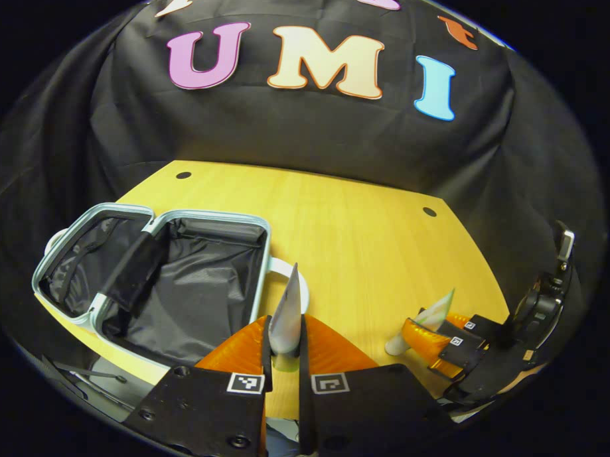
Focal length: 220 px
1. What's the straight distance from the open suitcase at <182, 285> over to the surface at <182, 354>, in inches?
5.4
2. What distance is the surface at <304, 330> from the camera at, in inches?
4.5
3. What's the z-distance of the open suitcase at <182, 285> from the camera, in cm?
30.6
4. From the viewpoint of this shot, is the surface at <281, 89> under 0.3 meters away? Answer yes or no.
No.
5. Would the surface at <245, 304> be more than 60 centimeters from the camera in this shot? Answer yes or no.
No.
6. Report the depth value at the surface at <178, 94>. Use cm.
48.1
